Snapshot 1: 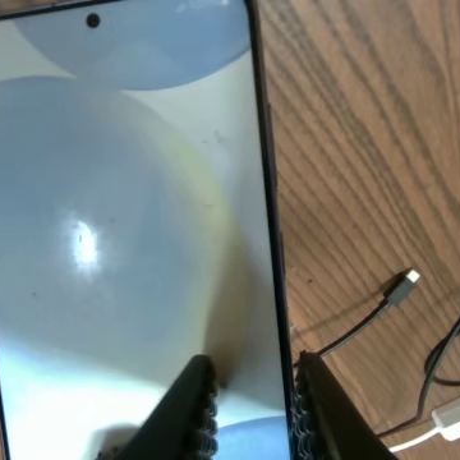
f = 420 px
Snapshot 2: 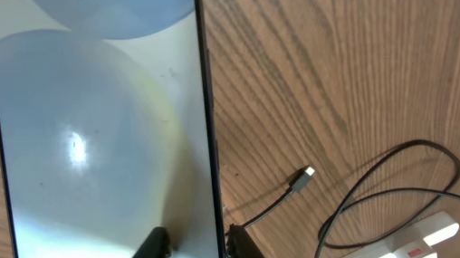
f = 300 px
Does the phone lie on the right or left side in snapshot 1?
Left.

